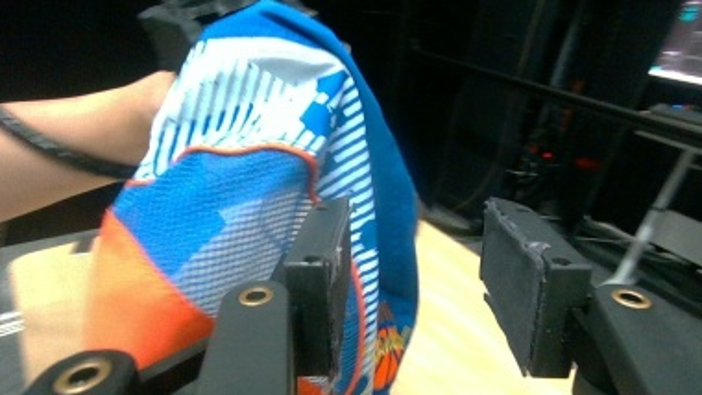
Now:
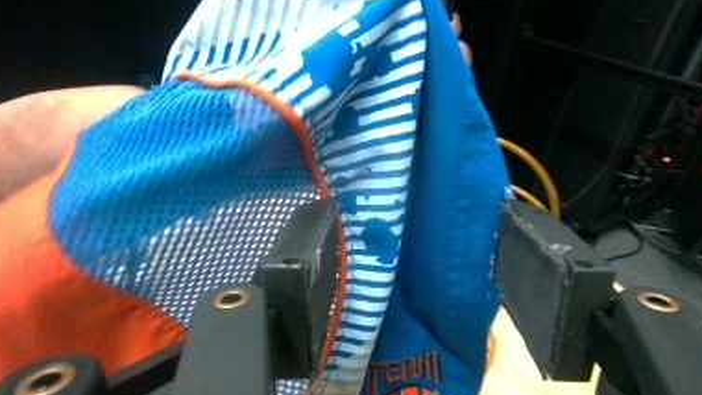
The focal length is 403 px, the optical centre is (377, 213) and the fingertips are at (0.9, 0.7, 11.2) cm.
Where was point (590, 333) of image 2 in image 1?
[290, 292]
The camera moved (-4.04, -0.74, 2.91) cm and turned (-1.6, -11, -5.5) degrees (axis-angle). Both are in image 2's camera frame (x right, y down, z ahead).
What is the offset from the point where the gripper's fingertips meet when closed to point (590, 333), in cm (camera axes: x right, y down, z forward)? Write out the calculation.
Match in image 1: (290, 292)
Lens distortion: small
Without the rotation = (290, 292) rotated by (1.6, 11, 5.5) degrees = (362, 274)
Shift in x = 362 - 590 = -228 px
Pixels from centre = 362 - 377 = -15 px
Depth = (focal length * move right - pixels from centre * move ahead) / shift = (403 * (-4.04) - (-15) * 2.91) / (-228) = (-1628.12 - (-43.65)) / (-228) = -1584.47 / (-228) = 6.9 cm
Right of the camera = (x - centre x) * depth / focal length = (590 - 377) * 6.9 / 403 = 3.6 cm
Down from the camera = (y - centre y) * depth / focal length = (333 - 213) * 6.9 / 403 = 2.1 cm
From the fingertips = (right, down, depth) - fingertips = (3.6, 2.1, 6.9) - (0.9, 0.7, 11.2) = (2.7, 1.4, -4.3) cm
Between the fingers? maybe
